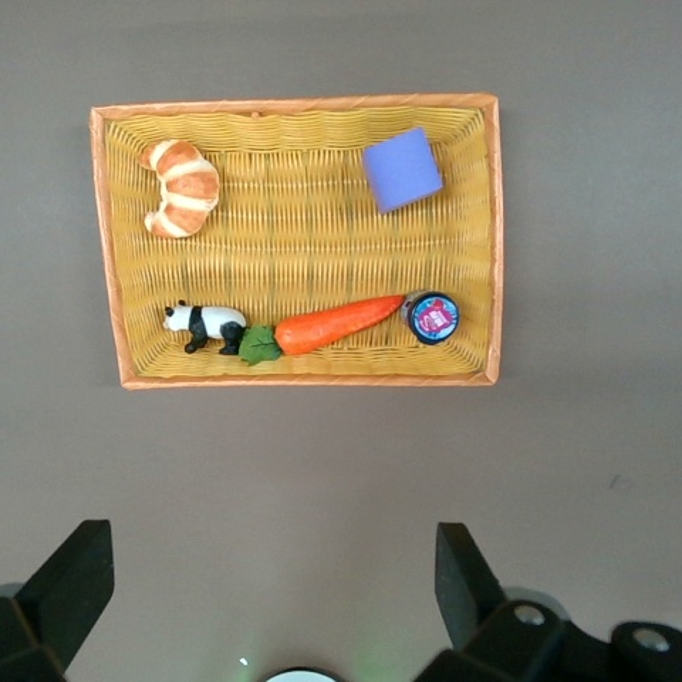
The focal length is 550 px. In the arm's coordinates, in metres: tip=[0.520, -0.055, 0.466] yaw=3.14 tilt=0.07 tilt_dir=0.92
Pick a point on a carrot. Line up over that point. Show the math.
Carrot: pixel (331, 327)
Going straight down, the gripper lands at: (317, 345)
Offset right in the image ≈ 0.015 m
Offset up in the image ≈ 0.019 m
Image right, in the arm's axes = (cos(yaw), sin(yaw)) = (cos(3.14), sin(3.14)) = (-1.000, 0.002)
Image up, in the arm's axes = (-sin(yaw), cos(yaw)) = (-0.002, -1.000)
Move = offset right × image right + offset up × image up = 0.015 × (-1.000, 0.002) + 0.019 × (-0.002, -1.000) = (-0.015, -0.019) m
Target = tip + move = (0.520, -0.055) + (-0.015, -0.019) = (0.505, -0.074) m
Distance to move = √((-0.015)² + (-0.019)²) = 0.024 m
Lined up before the move (within 0.02 m)? 0.024 ≥ 0.02, so no
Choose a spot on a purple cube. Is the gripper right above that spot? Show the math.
Purple cube: pixel (402, 169)
Going straight down, the gripper lands at: (317, 345)
Offset right in the image ≈ 0.085 m
Offset up in the image ≈ 0.174 m
Image right, in the arm's axes = (cos(yaw), sin(yaw)) = (cos(3.14), sin(3.14)) = (-1.000, 0.002)
Image up, in the arm's axes = (-sin(yaw), cos(yaw)) = (-0.002, -1.000)
Move = offset right × image right + offset up × image up = 0.085 × (-1.000, 0.002) + 0.174 × (-0.002, -1.000) = (-0.085, -0.174) m
Target = tip + move = (0.520, -0.055) + (-0.085, -0.174) = (0.435, -0.229) m
Distance to move = √((-0.085)² + (-0.174)²) = 0.194 m
Lined up (within 0.02 m)? 0.194 ≥ 0.02, so no
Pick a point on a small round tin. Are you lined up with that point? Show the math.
Small round tin: pixel (432, 317)
Going straight down, the gripper lands at: (317, 345)
Offset right in the image ≈ 0.112 m
Offset up in the image ≈ 0.034 m
Image right, in the arm's axes = (cos(yaw), sin(yaw)) = (cos(3.14), sin(3.14)) = (-1.000, 0.002)
Image up, in the arm's axes = (-sin(yaw), cos(yaw)) = (-0.002, -1.000)
Move = offset right × image right + offset up × image up = 0.112 × (-1.000, 0.002) + 0.034 × (-0.002, -1.000) = (-0.112, -0.034) m
Target = tip + move = (0.520, -0.055) + (-0.112, -0.034) = (0.408, -0.089) m
Distance to move = √((-0.112)² + (-0.034)²) = 0.117 m
Lined up (within 0.02 m)? 0.117 ≥ 0.02, so no
